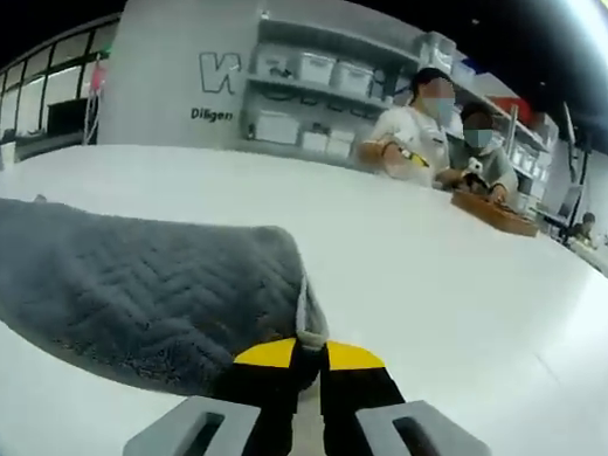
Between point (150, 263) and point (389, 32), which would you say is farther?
point (389, 32)

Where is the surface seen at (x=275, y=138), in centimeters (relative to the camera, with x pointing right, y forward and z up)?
(-25.4, 210.6, 80.0)

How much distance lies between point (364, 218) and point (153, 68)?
2.721 metres

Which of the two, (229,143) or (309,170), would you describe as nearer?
(309,170)

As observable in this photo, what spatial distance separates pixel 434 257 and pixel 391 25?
122.12 inches

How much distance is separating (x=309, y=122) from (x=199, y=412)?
264.0 centimetres

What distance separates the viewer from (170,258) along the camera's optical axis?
0.507 feet

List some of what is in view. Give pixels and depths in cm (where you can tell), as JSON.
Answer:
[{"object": "towel", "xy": [114, 282]}, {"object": "wooden tray", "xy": [494, 215], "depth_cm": 59.6}]

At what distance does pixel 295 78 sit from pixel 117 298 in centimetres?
203.2

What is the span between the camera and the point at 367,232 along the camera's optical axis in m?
0.331

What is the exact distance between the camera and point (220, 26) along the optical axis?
182.4 centimetres

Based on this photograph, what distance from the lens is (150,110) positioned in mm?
1999

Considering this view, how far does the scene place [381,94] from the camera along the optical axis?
7.813 feet

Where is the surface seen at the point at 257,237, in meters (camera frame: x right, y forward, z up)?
(-0.039, 0.207, -0.008)

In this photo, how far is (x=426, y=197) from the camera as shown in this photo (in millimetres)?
746

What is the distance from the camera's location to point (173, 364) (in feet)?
0.299

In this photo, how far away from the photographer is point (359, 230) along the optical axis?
12.94 inches
